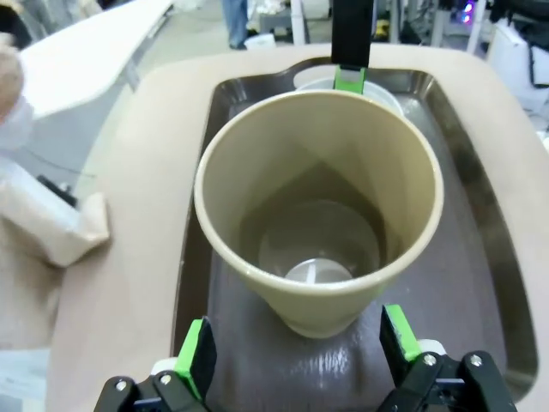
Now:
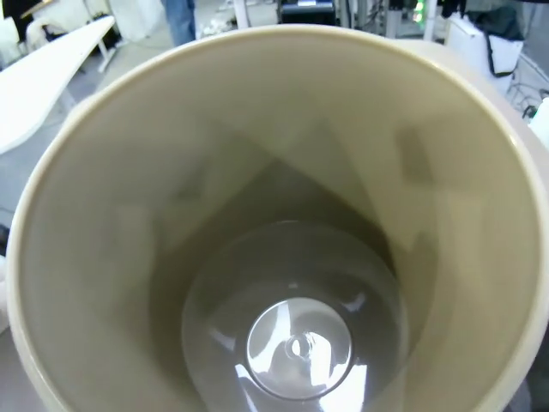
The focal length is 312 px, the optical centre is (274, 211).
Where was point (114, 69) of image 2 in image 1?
[164, 37]
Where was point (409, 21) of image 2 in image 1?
[457, 21]
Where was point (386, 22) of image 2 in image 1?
[434, 21]
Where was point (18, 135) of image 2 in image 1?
[89, 91]
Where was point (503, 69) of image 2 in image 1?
[542, 81]
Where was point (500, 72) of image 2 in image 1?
[539, 83]
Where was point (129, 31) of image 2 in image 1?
[182, 1]
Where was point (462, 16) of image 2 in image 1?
[509, 23]
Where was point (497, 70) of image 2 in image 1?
[536, 81]
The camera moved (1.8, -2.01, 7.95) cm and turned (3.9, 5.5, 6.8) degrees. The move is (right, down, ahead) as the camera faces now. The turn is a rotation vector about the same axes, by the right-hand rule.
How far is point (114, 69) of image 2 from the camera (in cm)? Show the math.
Same point in image 1: (164, 37)
Lens distortion: too large to triangulate
Depth ≈ 261.4 cm
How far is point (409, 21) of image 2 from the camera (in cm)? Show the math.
Same point in image 1: (457, 21)
Lens distortion: too large to triangulate
Depth ≈ 228.0 cm
